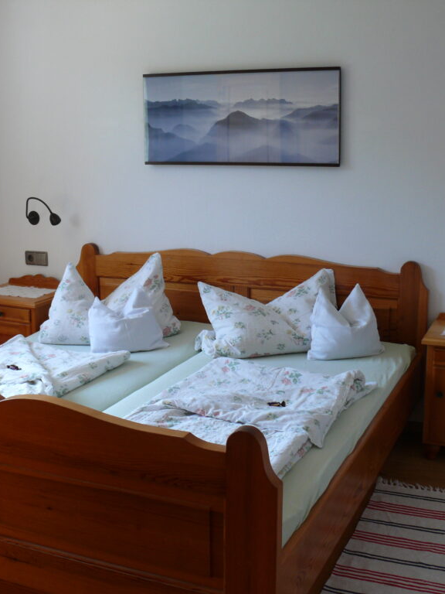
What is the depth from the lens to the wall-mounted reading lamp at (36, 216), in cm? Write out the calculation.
Edge pixels: (25, 217), (60, 217)
Actual size parallel to the image plane ≈ 19.8 cm
Apparent size = 60 - 25 = 35 px
Focal length ≈ 800 px
Depth = focal length * actual size / apparent size = 800 * 19.8 / 35 = 452.6 cm
